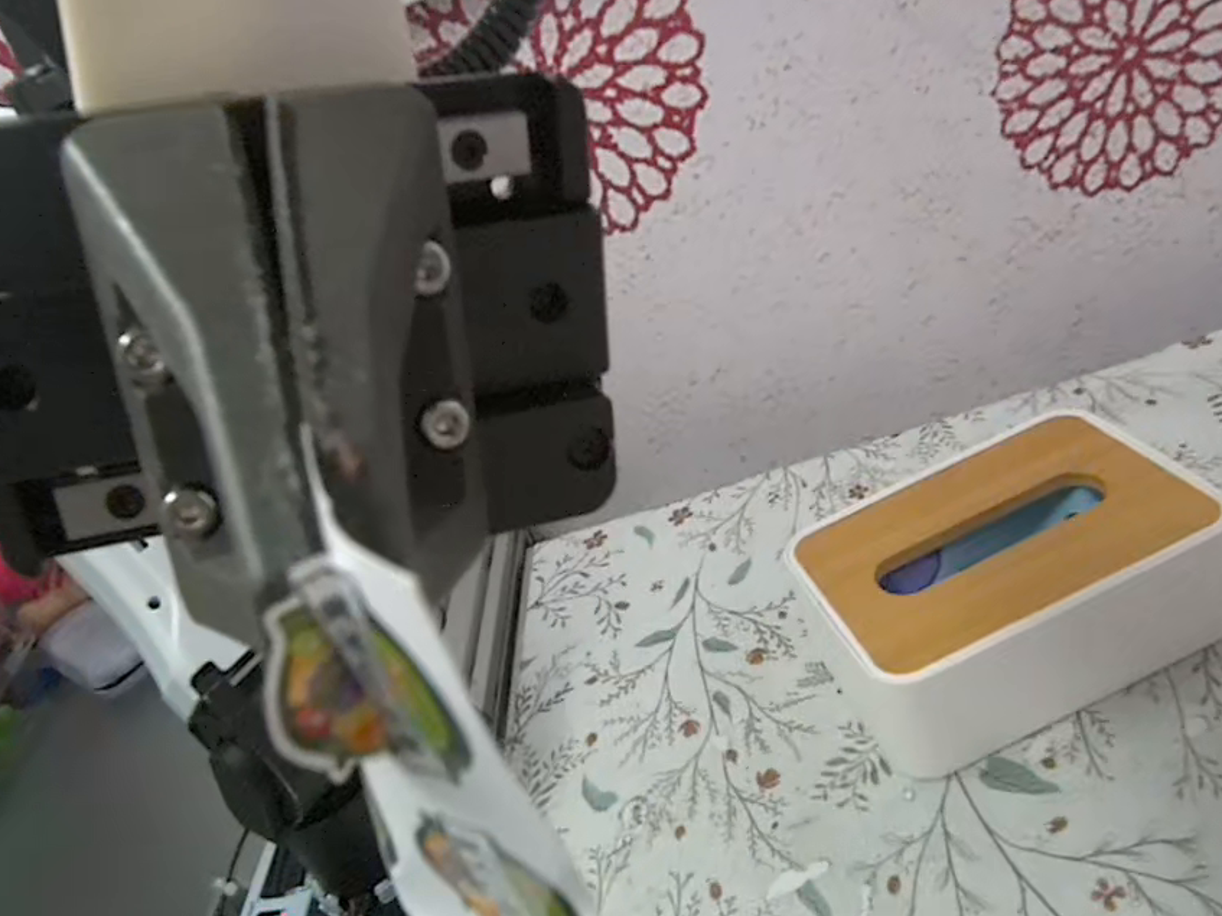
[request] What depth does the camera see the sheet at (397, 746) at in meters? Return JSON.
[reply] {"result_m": 0.087}
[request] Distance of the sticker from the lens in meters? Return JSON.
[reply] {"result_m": 0.093}
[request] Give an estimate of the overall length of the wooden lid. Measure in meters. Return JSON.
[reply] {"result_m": 0.170}
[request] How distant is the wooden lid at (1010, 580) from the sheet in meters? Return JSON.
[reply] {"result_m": 0.414}
